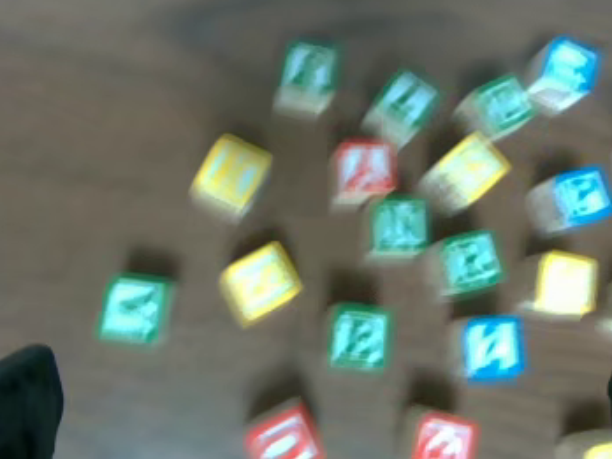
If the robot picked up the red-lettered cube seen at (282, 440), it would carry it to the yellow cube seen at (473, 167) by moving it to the right in the frame.
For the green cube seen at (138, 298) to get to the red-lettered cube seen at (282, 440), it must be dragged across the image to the right.
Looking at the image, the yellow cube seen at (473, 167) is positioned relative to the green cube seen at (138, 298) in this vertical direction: up.
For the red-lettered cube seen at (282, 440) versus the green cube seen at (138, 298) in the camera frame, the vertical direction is down.
